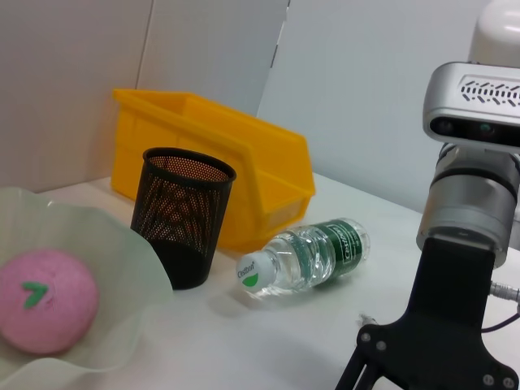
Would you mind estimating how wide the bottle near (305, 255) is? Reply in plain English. In reality, the bottle near (305, 255) is 60 millimeters wide.
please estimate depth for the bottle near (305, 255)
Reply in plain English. Relative to the camera, the bottle near (305, 255) sits at a depth of 465 millimeters.
